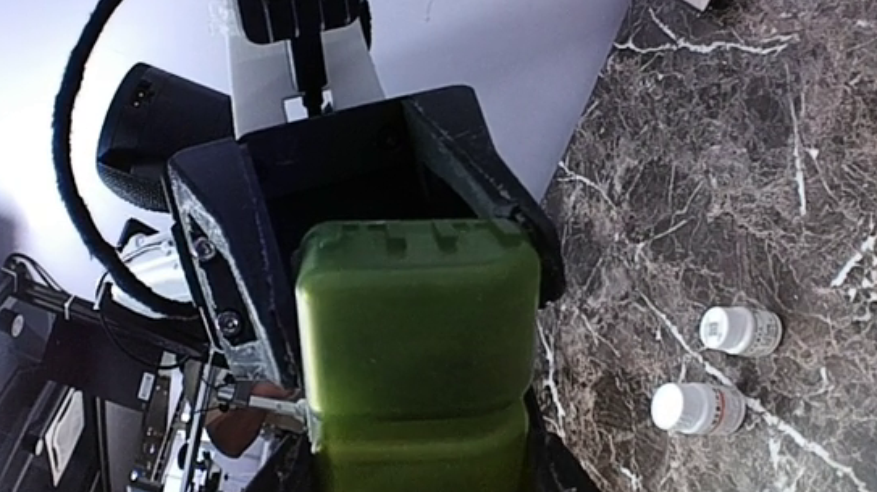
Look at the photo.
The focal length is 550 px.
Ignoring left-right and up-down, how far ahead of the fingers along the gripper's pointing direction is the white bottle at (695, 410)?
(A) 132 millimetres
(B) 80 millimetres
Answer:
A
Is the white bottle at (695, 410) to your left, gripper-wise?
(A) No
(B) Yes
Answer:
A
